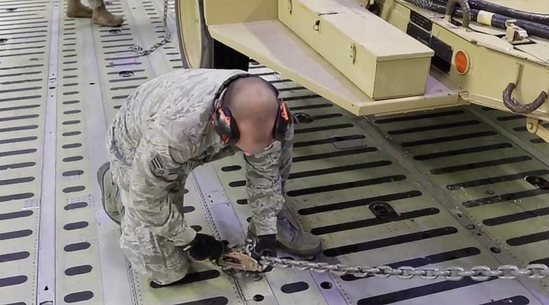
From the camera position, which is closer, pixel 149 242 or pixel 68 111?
pixel 149 242

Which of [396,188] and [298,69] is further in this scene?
[396,188]

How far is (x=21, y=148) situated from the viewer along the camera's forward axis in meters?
3.08

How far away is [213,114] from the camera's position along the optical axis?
1.79m

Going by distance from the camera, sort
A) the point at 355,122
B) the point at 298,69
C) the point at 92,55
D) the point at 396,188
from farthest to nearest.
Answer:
the point at 92,55
the point at 355,122
the point at 396,188
the point at 298,69

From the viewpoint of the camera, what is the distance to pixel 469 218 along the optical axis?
2.59 m

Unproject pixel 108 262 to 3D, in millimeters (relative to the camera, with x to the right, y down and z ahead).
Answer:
(-595, 392, 2334)

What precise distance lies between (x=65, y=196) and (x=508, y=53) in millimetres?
1806

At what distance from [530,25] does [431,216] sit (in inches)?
34.5

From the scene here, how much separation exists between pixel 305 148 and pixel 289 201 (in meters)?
0.48

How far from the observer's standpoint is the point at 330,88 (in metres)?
2.17

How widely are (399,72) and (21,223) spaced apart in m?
1.55

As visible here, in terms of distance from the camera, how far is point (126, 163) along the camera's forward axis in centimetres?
219

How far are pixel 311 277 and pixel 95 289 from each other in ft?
2.42

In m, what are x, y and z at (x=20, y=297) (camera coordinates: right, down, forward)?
(-0.84, 0.48, 2.16)

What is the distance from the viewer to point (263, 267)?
213 cm

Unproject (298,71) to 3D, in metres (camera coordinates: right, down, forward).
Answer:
(0.09, -0.29, 2.32)

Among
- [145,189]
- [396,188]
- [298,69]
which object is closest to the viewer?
[145,189]

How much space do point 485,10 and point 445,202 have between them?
85 cm

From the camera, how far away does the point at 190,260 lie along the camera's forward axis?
7.60 ft

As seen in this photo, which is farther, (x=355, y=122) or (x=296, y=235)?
(x=355, y=122)

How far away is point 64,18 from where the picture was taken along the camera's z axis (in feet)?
16.2

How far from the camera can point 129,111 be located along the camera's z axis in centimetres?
213
